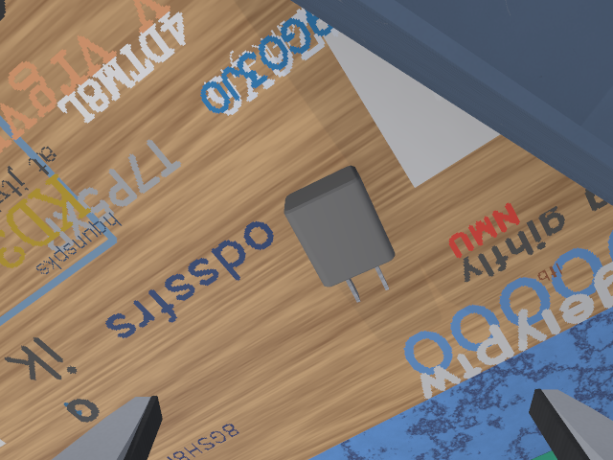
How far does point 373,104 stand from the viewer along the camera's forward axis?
0.15m

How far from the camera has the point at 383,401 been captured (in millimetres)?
207

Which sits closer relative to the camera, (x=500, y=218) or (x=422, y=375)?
(x=500, y=218)

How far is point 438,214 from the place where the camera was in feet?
0.55

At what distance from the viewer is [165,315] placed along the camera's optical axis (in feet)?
0.61

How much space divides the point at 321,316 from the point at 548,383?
1.57 m

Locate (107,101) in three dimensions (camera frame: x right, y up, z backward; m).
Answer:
(-0.072, 0.047, -0.149)

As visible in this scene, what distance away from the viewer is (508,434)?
1.51 meters

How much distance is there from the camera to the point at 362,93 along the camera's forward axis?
15.0 centimetres

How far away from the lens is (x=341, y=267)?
15.3 centimetres

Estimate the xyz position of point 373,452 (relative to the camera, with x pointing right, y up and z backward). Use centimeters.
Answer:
(24.9, -83.4, -153.1)

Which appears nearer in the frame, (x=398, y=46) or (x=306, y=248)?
(x=398, y=46)

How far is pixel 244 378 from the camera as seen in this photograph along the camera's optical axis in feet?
0.65

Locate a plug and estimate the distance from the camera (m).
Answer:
(339, 228), 0.147 m

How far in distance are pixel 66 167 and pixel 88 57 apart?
42 millimetres

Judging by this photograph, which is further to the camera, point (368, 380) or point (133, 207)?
point (368, 380)

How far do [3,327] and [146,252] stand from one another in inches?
3.11

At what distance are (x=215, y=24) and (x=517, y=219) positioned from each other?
139 millimetres
